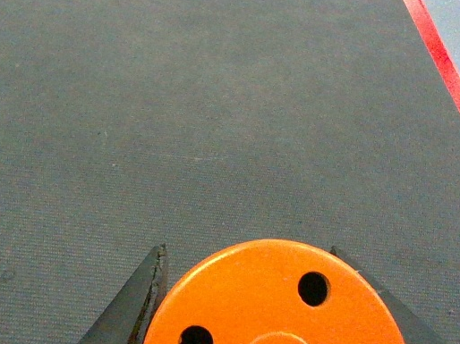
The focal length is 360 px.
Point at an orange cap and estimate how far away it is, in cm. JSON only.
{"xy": [273, 309], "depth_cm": 6.4}
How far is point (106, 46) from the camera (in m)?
0.39
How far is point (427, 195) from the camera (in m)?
0.31
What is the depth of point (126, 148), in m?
0.31
